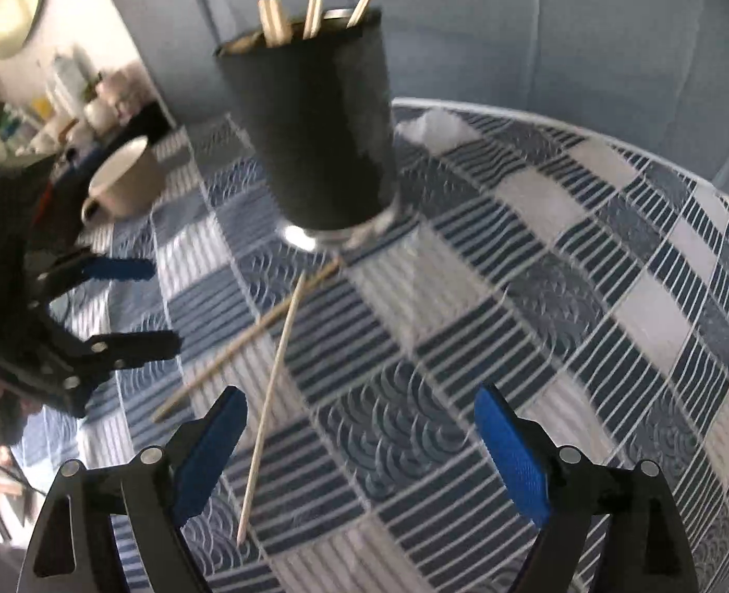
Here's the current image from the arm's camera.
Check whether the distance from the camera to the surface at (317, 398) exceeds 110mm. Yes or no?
yes
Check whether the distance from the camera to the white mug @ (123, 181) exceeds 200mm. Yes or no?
yes
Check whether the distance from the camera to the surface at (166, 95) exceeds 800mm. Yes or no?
no
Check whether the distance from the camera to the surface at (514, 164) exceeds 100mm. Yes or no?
yes
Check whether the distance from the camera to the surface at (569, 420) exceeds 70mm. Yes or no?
yes
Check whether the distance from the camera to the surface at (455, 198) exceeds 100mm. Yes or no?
yes
